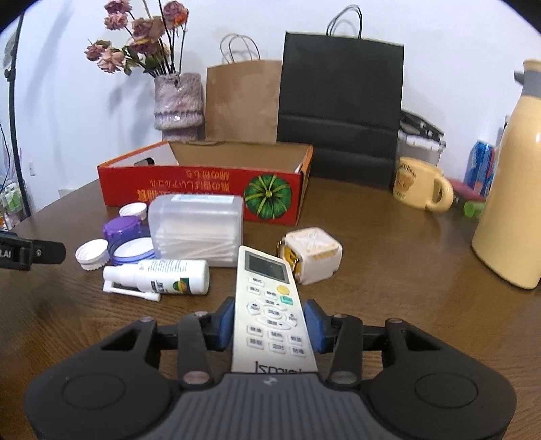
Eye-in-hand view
1. does pixel <288, 101> sit closer to the lens than pixel <98, 68> does
Yes.
2. Estimate depth: pixel <347, 184>.
About 499 mm.
3. distance from camera to pixel <414, 257>?
About 270 mm.
4. Estimate, in the real 3D scene, the distance from pixel <347, 184> to pixel <137, 174>.
About 396 mm.
5. Tell me if pixel <393, 375> is beyond 130 mm from the camera.
No.
6. the depth at pixel <137, 174>?
About 317 mm.
7. Give me the range from the camera to pixel <111, 287>.
About 188 mm.
8. How far are pixel <414, 257> and pixel <98, 68> from each other?
About 1120 mm.
